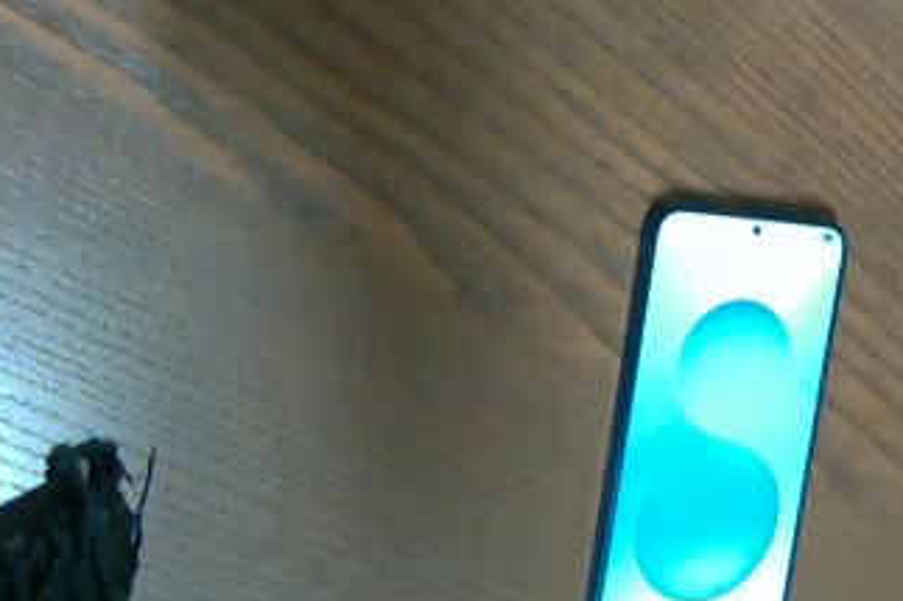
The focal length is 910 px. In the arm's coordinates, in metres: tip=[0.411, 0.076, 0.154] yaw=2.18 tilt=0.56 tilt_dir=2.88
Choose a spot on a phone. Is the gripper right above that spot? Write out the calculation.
Phone: pixel (739, 266)
Spot straight below the gripper: (289, 283)
Error right in the picture ~ 0.137 m
Error up in the picture ~ -0.003 m
Picture right, in the arm's axes = (cos(yaw), sin(yaw)) = (cos(2.18), sin(2.18)) = (-0.572, 0.820)
Picture up, in the arm's axes = (-sin(yaw), cos(yaw)) = (-0.820, -0.572)
Move = error right * picture right + error up * picture up = 0.137 * (-0.572, 0.820) + (-0.003) * (-0.820, -0.572) = (-0.076, 0.114) m
Goal = tip + move = (0.411, 0.076) + (-0.076, 0.114) = (0.335, 0.190) m
Length of the move = sqrt((-0.076)**2 + 0.114**2) = 0.137 m
Lined up (within 0.02 m)? 0.137 >= 0.02, so no
